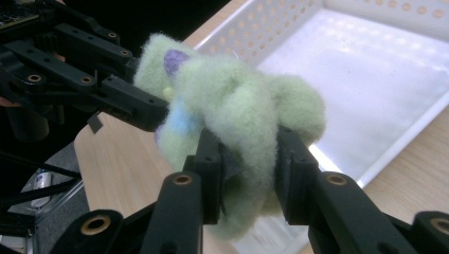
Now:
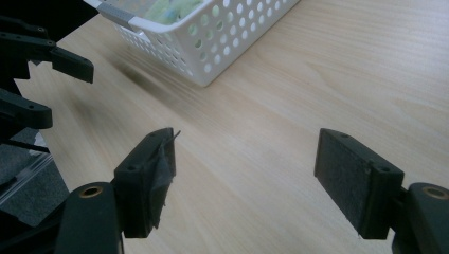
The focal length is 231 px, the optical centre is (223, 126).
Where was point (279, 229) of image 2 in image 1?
out of view
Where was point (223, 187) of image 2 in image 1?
out of view
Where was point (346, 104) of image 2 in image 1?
out of view
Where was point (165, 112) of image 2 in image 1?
out of view
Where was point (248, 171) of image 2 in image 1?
out of view
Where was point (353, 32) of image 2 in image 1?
out of view
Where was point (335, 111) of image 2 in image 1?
out of view
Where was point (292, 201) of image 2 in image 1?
out of view
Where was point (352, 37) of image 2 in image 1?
out of view
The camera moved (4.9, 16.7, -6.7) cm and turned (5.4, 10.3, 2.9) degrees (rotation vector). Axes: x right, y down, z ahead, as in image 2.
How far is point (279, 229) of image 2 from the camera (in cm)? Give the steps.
In image 1: out of view, so can't triangulate
Depth by eye ≈ 16.2 cm
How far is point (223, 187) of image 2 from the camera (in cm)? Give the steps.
In image 1: out of view, so can't triangulate
Depth by eye ≈ 19.0 cm
